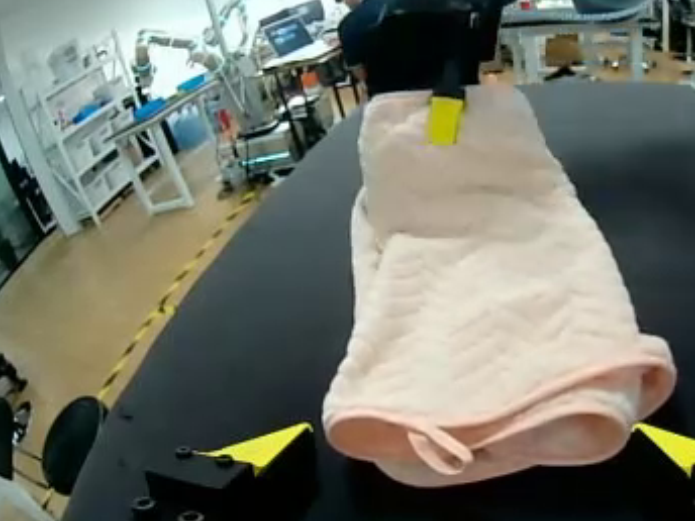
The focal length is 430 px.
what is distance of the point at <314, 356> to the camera 12.6 inches
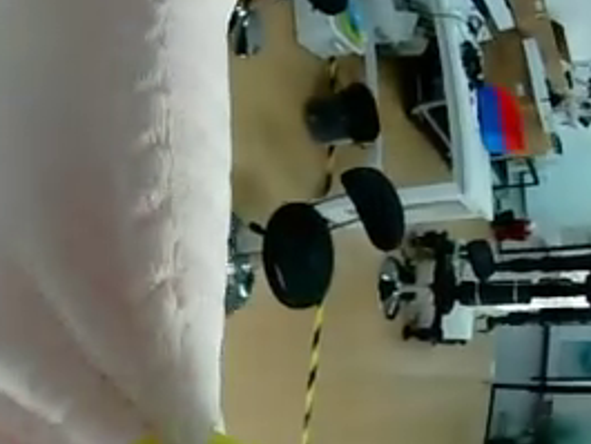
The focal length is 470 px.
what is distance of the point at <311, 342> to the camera 72.2 inches
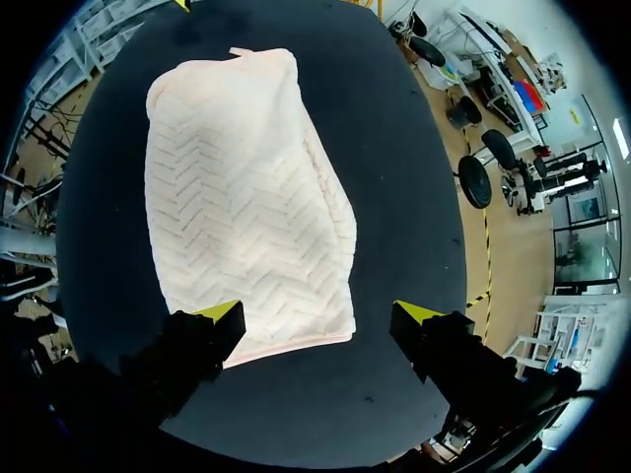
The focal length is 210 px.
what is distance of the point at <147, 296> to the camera 6.6 inches
